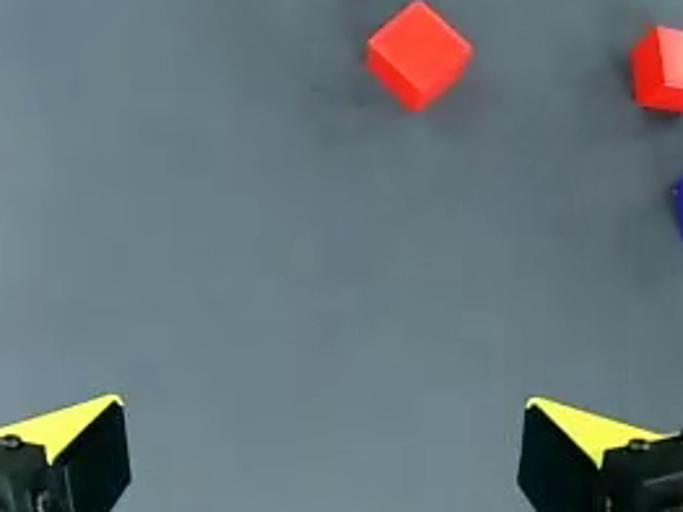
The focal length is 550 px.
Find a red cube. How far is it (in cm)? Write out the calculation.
Location: (414, 53)
Endpoints: (386, 24), (450, 88)
Apparent size = sqrt((450 - 386)^2 + (88 - 24)^2) = 91 px
Physical size ≈ 3.7 cm
Distance from the camera = focal length * physical size / apparent size = 550 * 3.7 / 91 = 22.4 cm
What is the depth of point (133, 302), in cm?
23.1
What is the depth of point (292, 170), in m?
0.234
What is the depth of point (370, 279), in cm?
22.5
